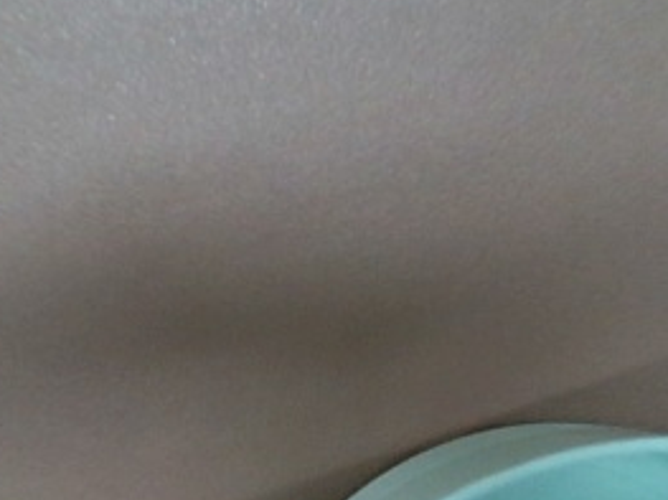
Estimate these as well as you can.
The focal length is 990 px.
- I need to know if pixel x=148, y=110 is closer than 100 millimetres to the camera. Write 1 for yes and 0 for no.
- 0
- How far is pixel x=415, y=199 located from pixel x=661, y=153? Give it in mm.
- Around 38 millimetres.
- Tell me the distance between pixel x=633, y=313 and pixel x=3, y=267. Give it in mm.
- Around 100 millimetres.
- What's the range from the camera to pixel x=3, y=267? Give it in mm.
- Around 153 millimetres.
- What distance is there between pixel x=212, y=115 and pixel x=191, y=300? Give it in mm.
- Around 29 millimetres.
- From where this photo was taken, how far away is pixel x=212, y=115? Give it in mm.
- Around 151 millimetres.
